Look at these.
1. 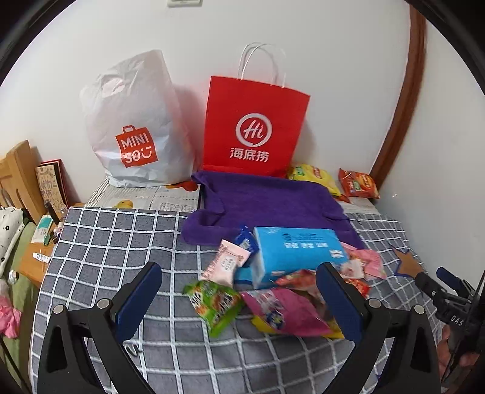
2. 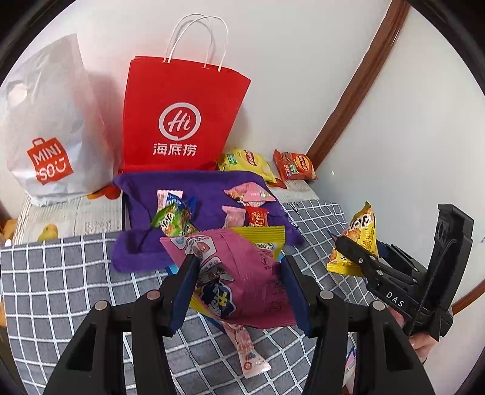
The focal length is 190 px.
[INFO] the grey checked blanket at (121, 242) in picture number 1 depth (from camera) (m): 0.281
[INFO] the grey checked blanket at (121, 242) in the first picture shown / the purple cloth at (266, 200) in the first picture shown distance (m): 0.335
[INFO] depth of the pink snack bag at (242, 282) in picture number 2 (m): 0.106
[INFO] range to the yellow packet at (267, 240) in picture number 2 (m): 0.149
